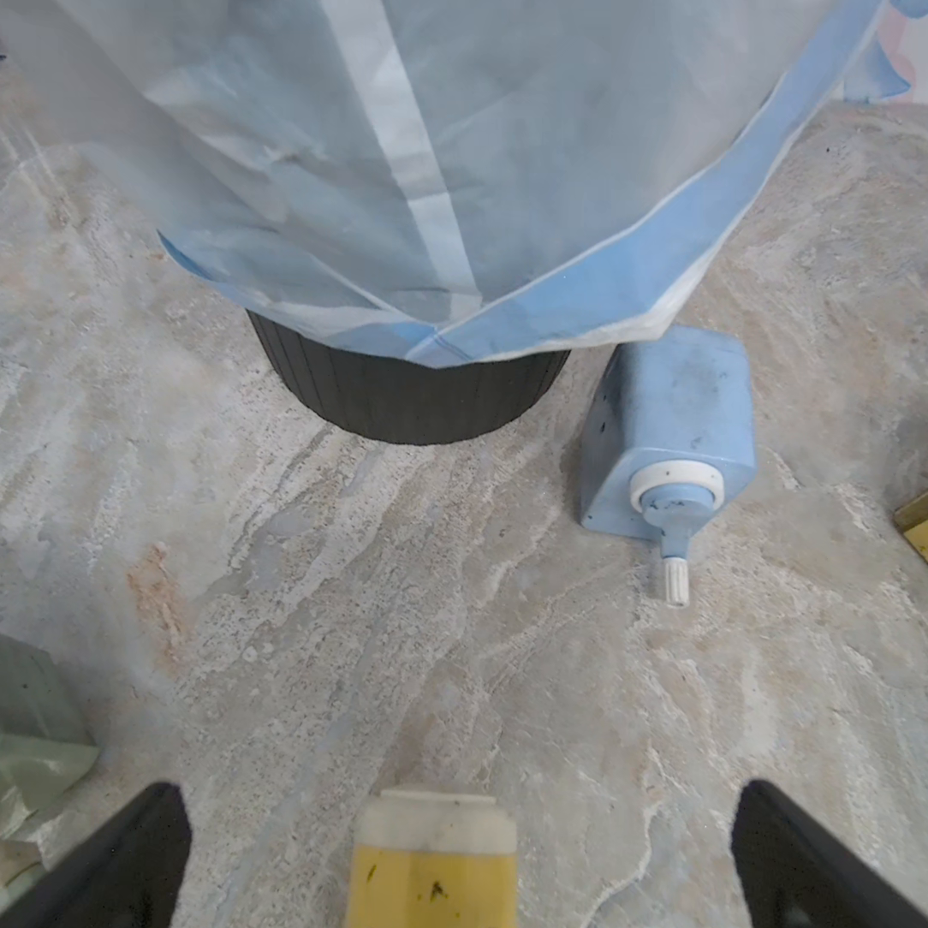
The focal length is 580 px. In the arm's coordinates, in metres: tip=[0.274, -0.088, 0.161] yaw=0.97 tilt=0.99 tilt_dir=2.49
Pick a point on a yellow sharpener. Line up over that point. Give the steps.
Yellow sharpener: pixel (430, 888)
Spot straight below the gripper: (445, 812)
Gap right in the image ≈ -0.004 m
Gap up in the image ≈ -0.016 m
Image right, in the arm's axes = (cos(yaw), sin(yaw)) = (cos(0.97), sin(0.97)) = (0.565, 0.825)
Image up, in the arm's axes = (-sin(yaw), cos(yaw)) = (-0.825, 0.565)
Move = gap right · image right + gap up · image up = -0.004 · (0.565, 0.825) + (-0.016) · (-0.825, 0.565) = (0.011, -0.012) m
Target = tip + move = (0.274, -0.088) + (0.011, -0.012) = (0.285, -0.100) m
Distance to move = √(0.011² + (-0.012)²) = 0.016 m
Lined up already (within 0.02 m)? 0.016 < 0.02, so yes
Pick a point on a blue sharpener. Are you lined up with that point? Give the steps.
Blue sharpener: pixel (677, 426)
Spot straight below the gripper: (445, 812)
Gap right in the image ≈ 0.089 m
Gap up in the image ≈ 0.122 m
Image right, in the arm's axes = (cos(yaw), sin(yaw)) = (cos(0.97), sin(0.97)) = (0.565, 0.825)
Image up, in the arm's axes = (-sin(yaw), cos(yaw)) = (-0.825, 0.565)
Move = gap right · image right + gap up · image up = 0.089 · (0.565, 0.825) + 0.122 · (-0.825, 0.565) = (-0.050, 0.142) m
Target = tip + move = (0.274, -0.088) + (-0.050, 0.142) = (0.224, 0.054) m
Distance to move = √((-0.050)² + 0.142²) = 0.151 m
Lined up (within 0.02 m)? 0.151 ≥ 0.02, so no
